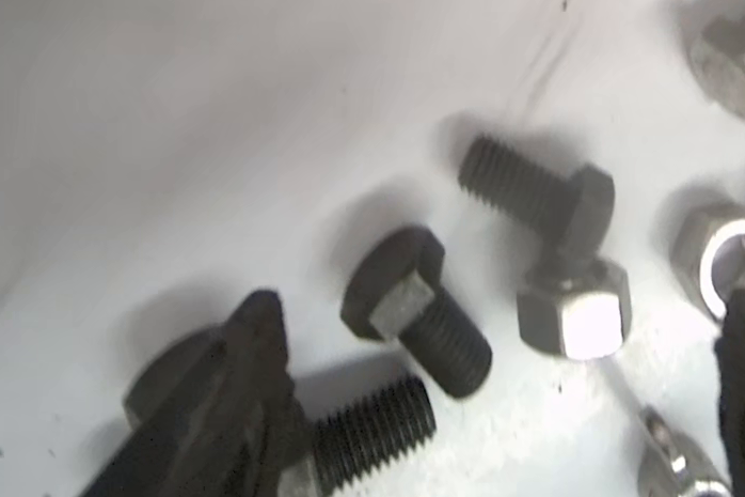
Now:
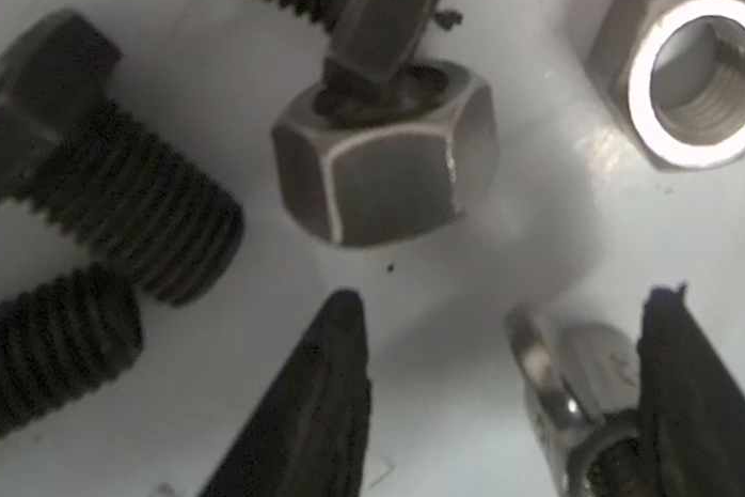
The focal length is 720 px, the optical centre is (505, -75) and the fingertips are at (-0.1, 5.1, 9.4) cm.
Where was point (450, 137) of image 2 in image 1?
[617, 298]
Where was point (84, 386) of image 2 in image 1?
[410, 447]
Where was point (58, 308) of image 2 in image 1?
[401, 397]
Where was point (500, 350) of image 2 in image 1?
[630, 443]
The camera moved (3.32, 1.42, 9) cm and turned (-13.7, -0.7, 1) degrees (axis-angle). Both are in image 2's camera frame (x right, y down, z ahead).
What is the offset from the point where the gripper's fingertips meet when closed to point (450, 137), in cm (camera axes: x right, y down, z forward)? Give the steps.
Match in image 1: (617, 298)
Lens distortion: small
Without the rotation = (617, 298) rotated by (13.7, 0.7, -1) degrees = (621, 99)
Shift in x = 621 - 450 = 171 px
Pixels from centre = 621 - 505 = 116 px
Depth = (focal length * move right - pixels from centre * move ahead) / shift = (720 * 3.32 - 116 * 9) / 171 = (2390.4 - 1044) / 171 = 1346.4 / 171 = 7.9 cm
Right of the camera = (x - centre x) * depth / focal length = (450 - 505) * 7.9 / 720 = -0.6 cm
Down from the camera = (y - centre y) * depth / focal length = (137 - (-75)) * 7.9 / 720 = 2.3 cm
From the fingertips = (right, down, depth) - fingertips = (-0.6, 2.3, 7.9) - (-0.1, 5.1, 9.4) = (-0.5, -2.8, -1.5) cm
Would the fingertips close on that exact spot? no
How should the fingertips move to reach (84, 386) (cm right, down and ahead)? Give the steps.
Match in image 1: (410, 447)
Lens distortion: small
Without the rotation = (410, 447) rotated by (13.7, 0.7, -1) degrees = (437, 220)
Shift in x = 437 - 84 = 353 px
Pixels from centre = 437 - 505 = -68 px
Depth = (focal length * move right - pixels from centre * move ahead) / shift = (720 * 3.32 - (-68) * 9) / 353 = (2390.4 - (-612)) / 353 = 3002.4 / 353 = 8.5 cm
Right of the camera ≈ -5.0 cm
Down from the camera ≈ 5.1 cm
From the fingertips = (right, down, depth) - fingertips = (-5.0, 5.1, 8.5) - (-0.1, 5.1, 9.4) = (-4.9, 0.0, -0.9) cm
Would the fingertips close on that exact spot? maybe
